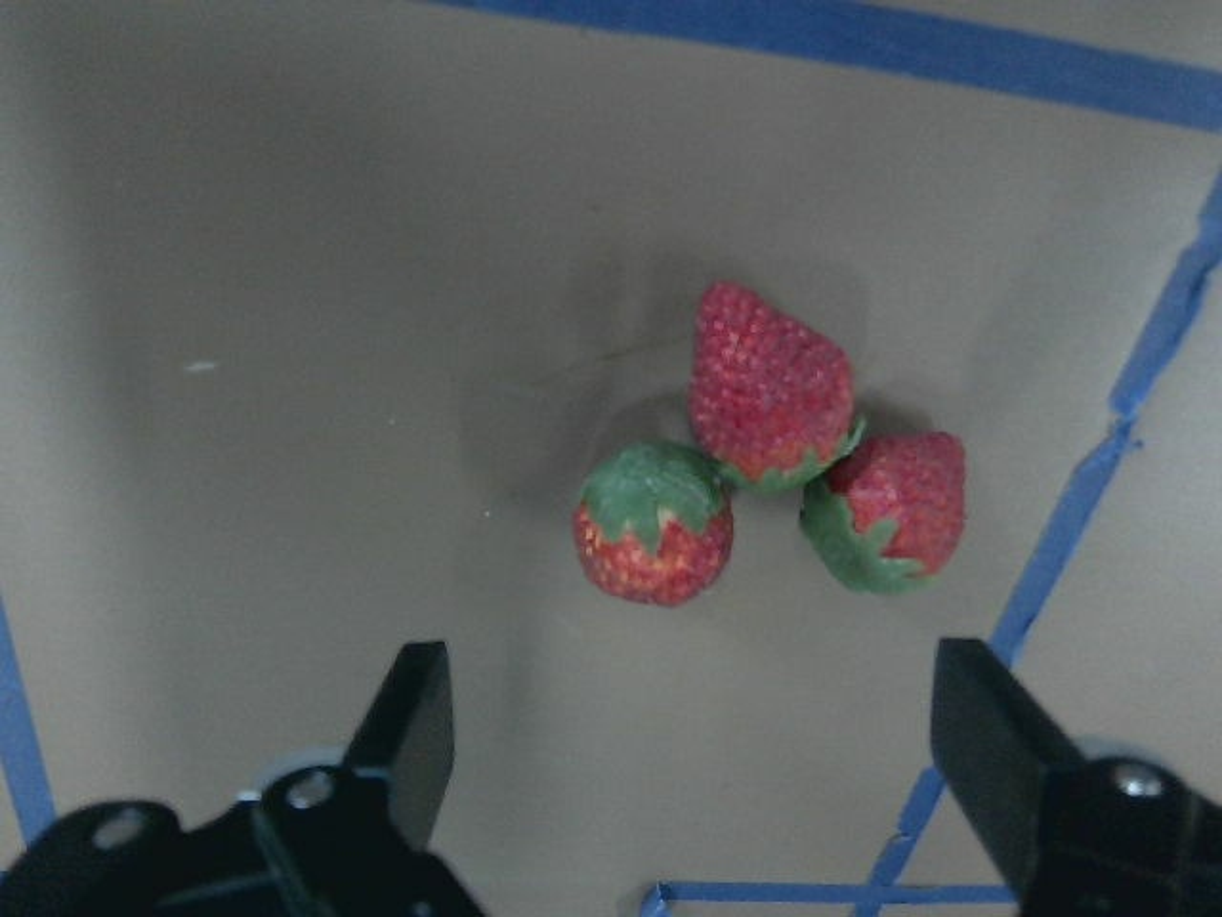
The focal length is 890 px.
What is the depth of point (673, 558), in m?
0.165
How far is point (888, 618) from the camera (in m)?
0.218
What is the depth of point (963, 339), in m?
0.179
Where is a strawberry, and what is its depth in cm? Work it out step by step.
Pixel: (652, 520)
Edges: (573, 523), (732, 523)
Size in pixels = 732 − 573 = 159 px
Actual size ≈ 3.0 cm
Distance = focal length × actual size / size in pixels = 890 × 3.0 / 159 = 16.8 cm
